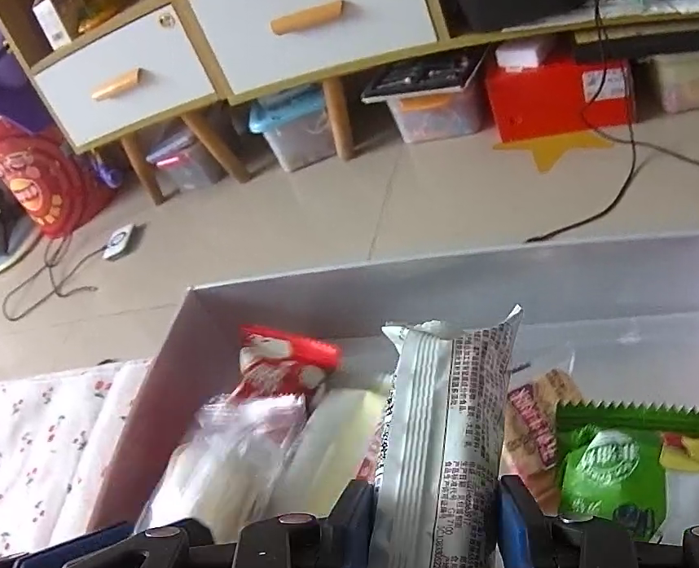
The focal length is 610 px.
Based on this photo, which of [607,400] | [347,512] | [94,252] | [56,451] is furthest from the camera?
[94,252]

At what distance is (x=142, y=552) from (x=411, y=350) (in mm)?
80

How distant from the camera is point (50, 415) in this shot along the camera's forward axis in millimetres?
349

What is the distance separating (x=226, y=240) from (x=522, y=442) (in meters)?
0.933

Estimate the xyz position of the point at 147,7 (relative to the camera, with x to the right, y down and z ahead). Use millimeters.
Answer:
(-353, -471, 923)

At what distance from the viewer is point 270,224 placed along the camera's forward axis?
105.6 cm

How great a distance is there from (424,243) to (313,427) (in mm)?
651

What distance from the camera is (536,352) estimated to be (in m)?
0.247

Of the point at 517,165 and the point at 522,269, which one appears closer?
the point at 522,269

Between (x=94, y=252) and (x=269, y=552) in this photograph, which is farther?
(x=94, y=252)

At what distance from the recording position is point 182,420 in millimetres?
261

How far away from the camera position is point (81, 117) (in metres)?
1.100

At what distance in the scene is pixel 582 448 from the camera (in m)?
0.141

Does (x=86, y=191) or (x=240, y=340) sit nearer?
(x=240, y=340)

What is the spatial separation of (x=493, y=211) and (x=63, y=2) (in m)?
0.892

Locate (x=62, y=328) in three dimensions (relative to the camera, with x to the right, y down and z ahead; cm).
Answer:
(-56.7, 7.3, 110.1)

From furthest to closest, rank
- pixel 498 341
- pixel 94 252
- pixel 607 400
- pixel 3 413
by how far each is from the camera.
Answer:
pixel 94 252, pixel 3 413, pixel 607 400, pixel 498 341

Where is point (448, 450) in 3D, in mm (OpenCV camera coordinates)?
(21, 35, 124)

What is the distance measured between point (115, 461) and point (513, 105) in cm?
84.8

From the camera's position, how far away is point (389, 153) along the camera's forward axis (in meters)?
1.067

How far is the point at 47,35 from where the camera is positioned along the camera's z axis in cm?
100.7

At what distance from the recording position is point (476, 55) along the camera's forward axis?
910 millimetres

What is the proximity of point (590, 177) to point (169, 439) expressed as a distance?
29.87 inches
